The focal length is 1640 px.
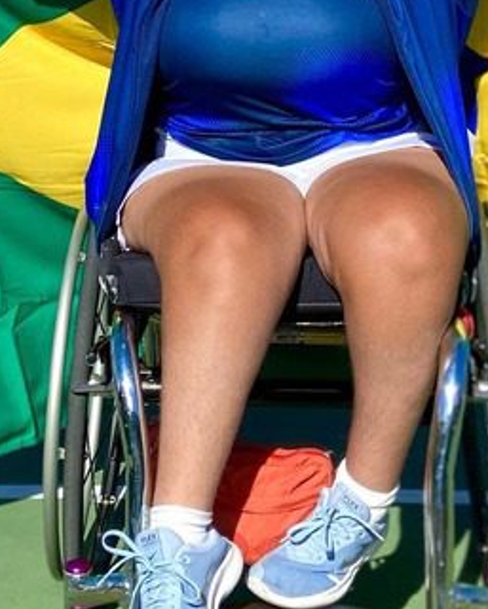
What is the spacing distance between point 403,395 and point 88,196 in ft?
2.31

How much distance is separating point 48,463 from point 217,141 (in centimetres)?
62

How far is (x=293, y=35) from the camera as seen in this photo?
8.91 feet

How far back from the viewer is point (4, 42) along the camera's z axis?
3.27 metres

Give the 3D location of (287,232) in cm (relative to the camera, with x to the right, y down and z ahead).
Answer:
(7, -11, 258)

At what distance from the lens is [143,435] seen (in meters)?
2.56

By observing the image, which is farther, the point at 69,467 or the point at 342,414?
the point at 342,414

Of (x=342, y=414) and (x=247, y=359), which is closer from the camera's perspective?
(x=247, y=359)

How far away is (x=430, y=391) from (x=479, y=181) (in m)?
0.93

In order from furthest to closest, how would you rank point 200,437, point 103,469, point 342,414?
point 342,414, point 103,469, point 200,437

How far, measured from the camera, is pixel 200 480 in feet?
8.12

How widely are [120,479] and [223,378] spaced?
2.68ft

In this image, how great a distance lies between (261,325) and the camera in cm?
249

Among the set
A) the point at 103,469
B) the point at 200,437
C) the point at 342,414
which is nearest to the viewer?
the point at 200,437

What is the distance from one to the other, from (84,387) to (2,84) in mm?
937

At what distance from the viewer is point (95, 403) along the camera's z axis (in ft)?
8.79

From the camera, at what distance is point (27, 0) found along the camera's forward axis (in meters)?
3.24

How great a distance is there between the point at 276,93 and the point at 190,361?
547 millimetres

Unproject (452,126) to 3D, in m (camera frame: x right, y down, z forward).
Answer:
(0.35, -0.30, 2.74)

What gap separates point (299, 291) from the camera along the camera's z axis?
8.52 ft

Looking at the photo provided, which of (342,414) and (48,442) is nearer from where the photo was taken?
(48,442)

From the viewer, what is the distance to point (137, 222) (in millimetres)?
2686

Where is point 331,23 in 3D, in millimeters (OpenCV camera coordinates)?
(146, -470, 2721)
